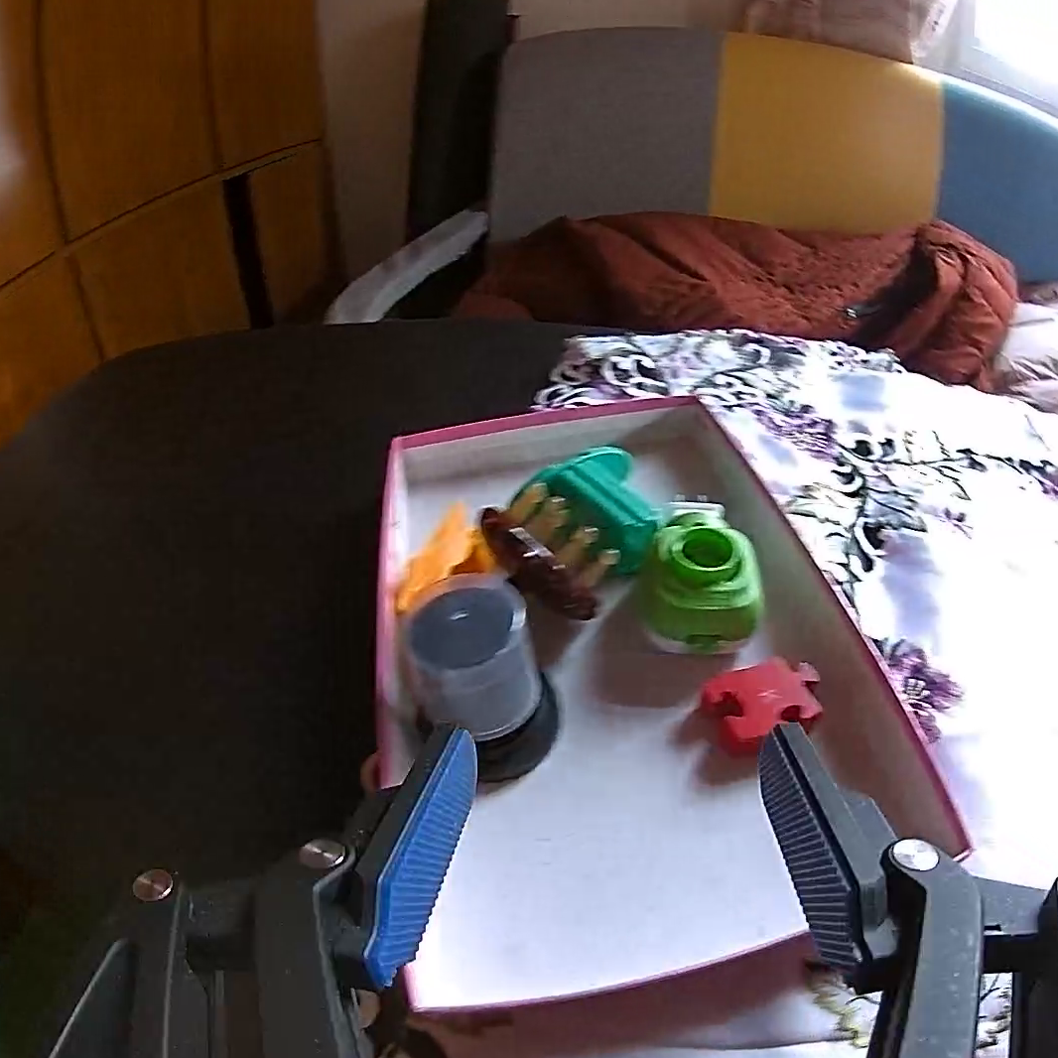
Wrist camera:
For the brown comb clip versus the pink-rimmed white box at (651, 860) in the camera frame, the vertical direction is up.
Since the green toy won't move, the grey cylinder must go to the right in the image to meet it.
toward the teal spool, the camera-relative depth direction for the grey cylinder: farther
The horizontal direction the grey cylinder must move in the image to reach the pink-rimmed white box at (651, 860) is right.
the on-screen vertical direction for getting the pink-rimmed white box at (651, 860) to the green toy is up
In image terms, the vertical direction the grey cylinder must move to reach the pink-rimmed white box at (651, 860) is down.
